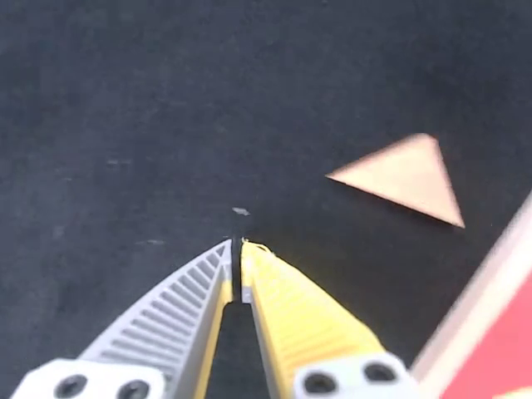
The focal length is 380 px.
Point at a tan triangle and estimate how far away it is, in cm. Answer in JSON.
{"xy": [406, 179], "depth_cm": 12.9}
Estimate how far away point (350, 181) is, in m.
0.130
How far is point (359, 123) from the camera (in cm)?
12.9
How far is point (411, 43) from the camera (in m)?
0.127
